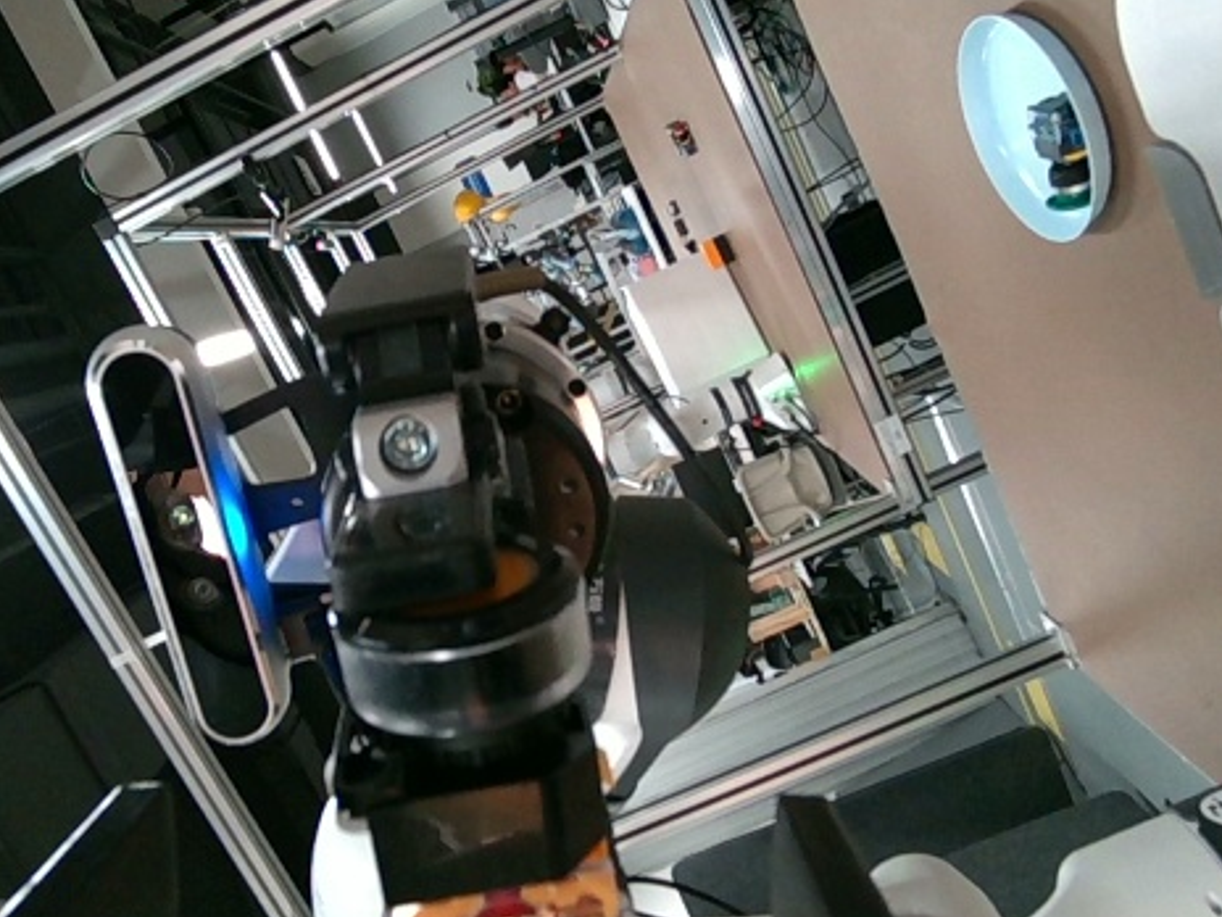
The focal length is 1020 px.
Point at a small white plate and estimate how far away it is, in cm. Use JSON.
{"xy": [1012, 59], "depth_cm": 75.2}
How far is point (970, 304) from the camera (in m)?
1.131
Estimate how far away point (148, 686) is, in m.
1.393
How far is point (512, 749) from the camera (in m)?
0.204
